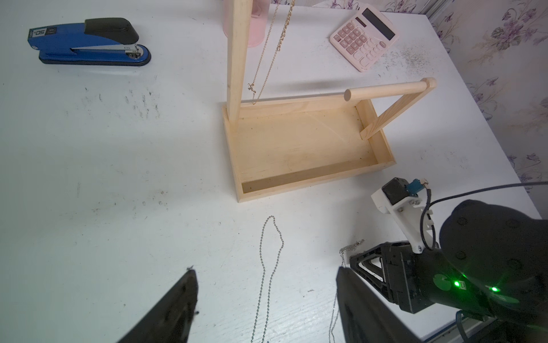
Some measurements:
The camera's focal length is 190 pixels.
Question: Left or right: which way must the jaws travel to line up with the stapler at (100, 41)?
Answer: Left.

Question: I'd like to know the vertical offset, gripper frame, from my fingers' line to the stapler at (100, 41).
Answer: 12.0 centimetres up.

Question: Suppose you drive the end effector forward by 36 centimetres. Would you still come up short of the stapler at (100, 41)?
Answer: No.

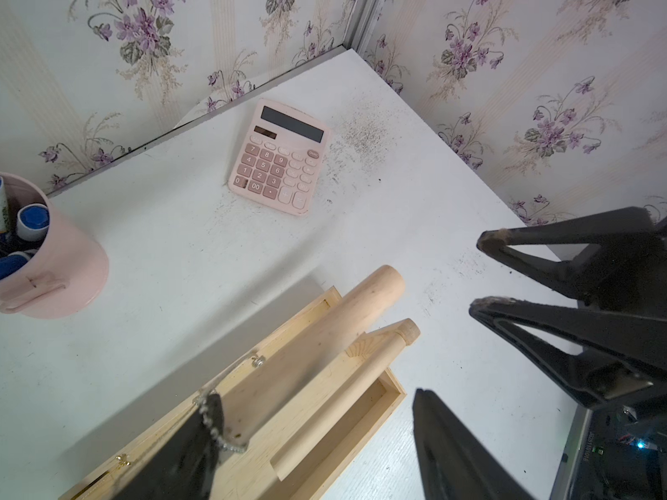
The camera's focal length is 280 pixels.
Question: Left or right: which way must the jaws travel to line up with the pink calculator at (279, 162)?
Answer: Left.

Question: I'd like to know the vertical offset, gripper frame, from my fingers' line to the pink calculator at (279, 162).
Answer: 0.5 centimetres up.

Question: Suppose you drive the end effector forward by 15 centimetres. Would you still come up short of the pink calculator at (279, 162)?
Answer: Yes.

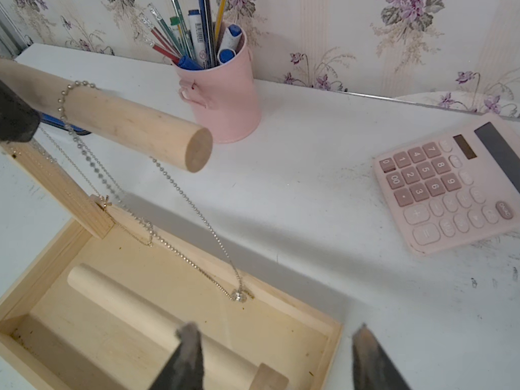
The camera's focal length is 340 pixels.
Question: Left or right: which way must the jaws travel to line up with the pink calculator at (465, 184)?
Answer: Right.

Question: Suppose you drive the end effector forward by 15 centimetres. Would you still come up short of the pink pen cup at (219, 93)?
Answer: Yes.

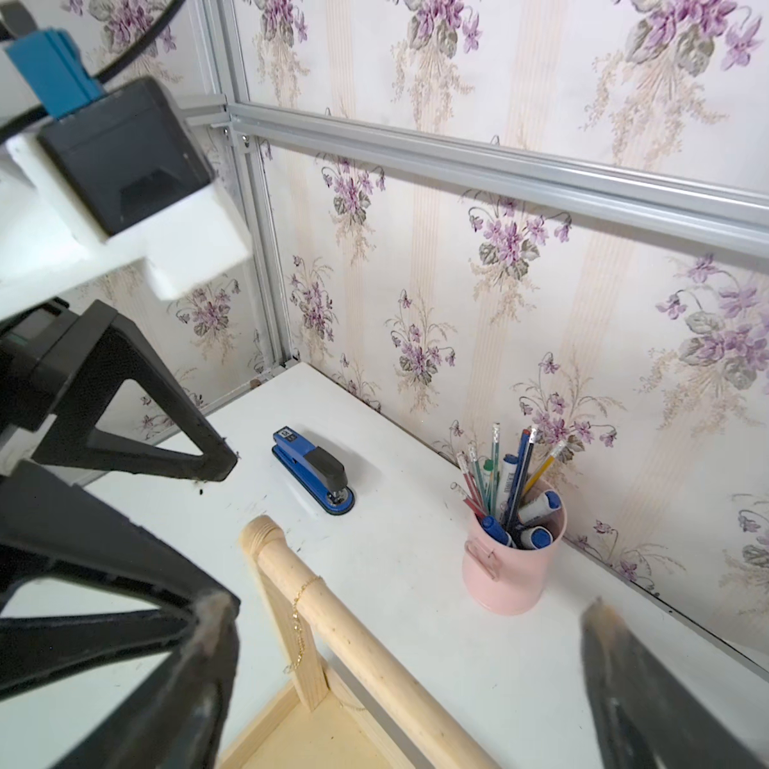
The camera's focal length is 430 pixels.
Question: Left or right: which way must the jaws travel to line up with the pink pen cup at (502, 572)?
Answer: Right.

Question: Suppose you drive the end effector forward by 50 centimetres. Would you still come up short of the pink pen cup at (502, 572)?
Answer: No.

